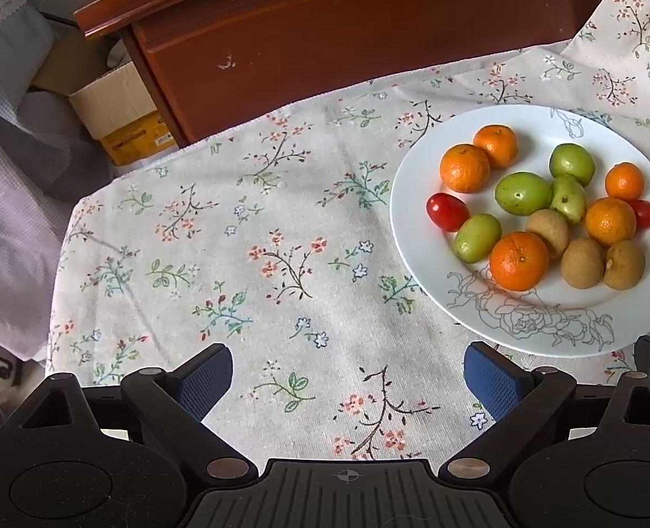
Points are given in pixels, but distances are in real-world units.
Question: Give me the direct distance from the point at (370, 301) to the point at (426, 273).
Answer: 36 millimetres

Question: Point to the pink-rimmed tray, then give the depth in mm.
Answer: There isn't a pink-rimmed tray in this view.

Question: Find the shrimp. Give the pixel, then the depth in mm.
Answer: I can't find the shrimp in this picture.

Question: Do you see a cardboard box anywhere? Yes or no?
Answer: Yes

Question: Give me the range from the camera to the white plate @ (623, 326).
Answer: 179 millimetres

Question: Find a dark wooden cabinet and give the pixel.
Answer: (376, 7)

Question: Going by depth from the camera, is the point at (648, 299) the nearer one relative to the floral tablecloth @ (266, 254)? Yes or no?
Answer: Yes

